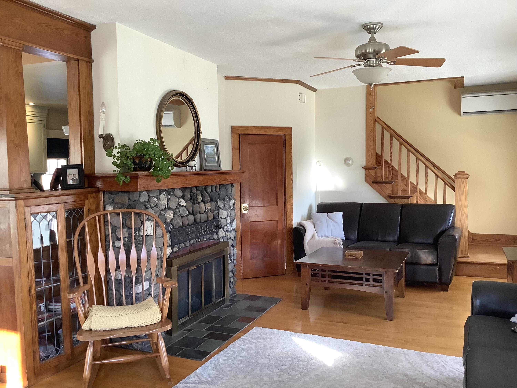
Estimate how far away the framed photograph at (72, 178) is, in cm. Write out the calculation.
Opposite edges: (72, 164), (72, 188)
Actual size ≈ 19.1 cm
Apparent size = 188 - 164 = 24 px
Focal length ≈ 460 px
Depth = focal length * actual size / apparent size = 460 * 19.1 / 24 = 366.1 cm
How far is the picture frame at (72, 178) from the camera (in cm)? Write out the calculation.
Opposite edges: (72, 164), (72, 188)
Actual size ≈ 19.2 cm
Apparent size = 188 - 164 = 24 px
Depth = focal length * actual size / apparent size = 460 * 19.2 / 24 = 368.0 cm
